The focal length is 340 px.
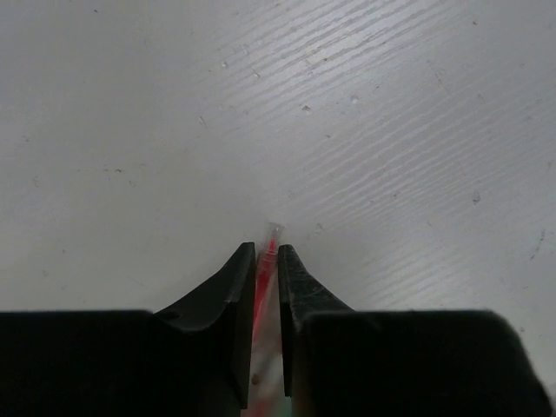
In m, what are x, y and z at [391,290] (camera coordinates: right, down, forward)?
(0.050, 0.035, 0.152)

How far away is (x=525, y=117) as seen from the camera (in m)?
0.140

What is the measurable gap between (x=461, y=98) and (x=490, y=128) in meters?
0.017

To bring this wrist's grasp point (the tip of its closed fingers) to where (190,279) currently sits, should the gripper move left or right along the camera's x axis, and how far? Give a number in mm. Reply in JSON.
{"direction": "left", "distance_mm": 35}

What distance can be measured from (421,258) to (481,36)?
0.095 meters

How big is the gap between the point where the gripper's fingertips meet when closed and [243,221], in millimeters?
17

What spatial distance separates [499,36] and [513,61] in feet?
0.039

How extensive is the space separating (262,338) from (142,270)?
6.4 cm

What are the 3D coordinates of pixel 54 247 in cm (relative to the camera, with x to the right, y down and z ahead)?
(-10.6, 1.6, 15.7)

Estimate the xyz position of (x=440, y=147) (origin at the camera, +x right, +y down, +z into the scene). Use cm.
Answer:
(6.8, -2.8, 14.3)

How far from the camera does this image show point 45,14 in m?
0.144

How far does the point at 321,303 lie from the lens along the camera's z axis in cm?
8.2

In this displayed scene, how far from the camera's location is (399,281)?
15.1cm

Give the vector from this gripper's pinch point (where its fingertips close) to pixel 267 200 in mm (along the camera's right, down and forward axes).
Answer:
(0, -22, 0)

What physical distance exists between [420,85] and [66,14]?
0.504 ft

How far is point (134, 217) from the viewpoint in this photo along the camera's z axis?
15.3cm

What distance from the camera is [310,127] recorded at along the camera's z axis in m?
0.145

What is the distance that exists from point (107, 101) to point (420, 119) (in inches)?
5.34

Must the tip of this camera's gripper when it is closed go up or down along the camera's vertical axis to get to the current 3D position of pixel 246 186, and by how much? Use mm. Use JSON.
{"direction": "up", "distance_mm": 28}

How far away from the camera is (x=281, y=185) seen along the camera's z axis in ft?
0.487

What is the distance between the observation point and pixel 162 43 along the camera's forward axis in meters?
0.144

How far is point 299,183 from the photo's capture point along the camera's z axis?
14.8 centimetres
